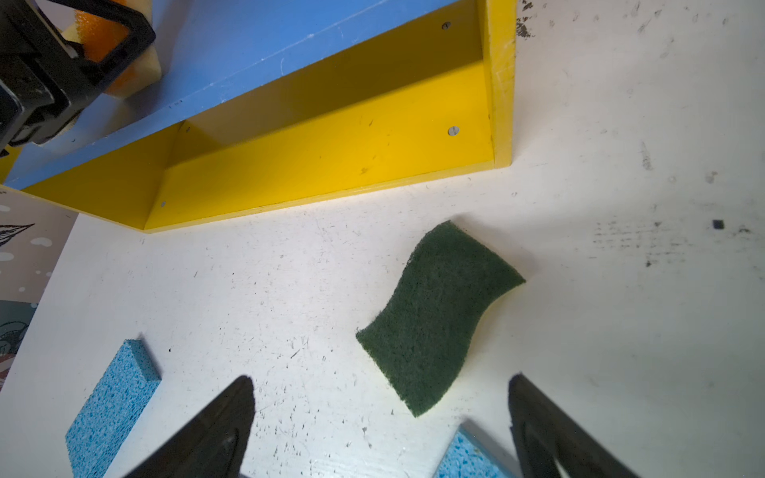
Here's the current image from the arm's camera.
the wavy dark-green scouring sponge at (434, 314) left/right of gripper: right
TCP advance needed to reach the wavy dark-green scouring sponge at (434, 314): 8 cm
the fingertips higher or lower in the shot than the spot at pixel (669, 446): higher
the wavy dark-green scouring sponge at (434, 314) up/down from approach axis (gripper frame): down: 4 cm
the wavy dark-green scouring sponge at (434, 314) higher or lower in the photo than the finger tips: higher
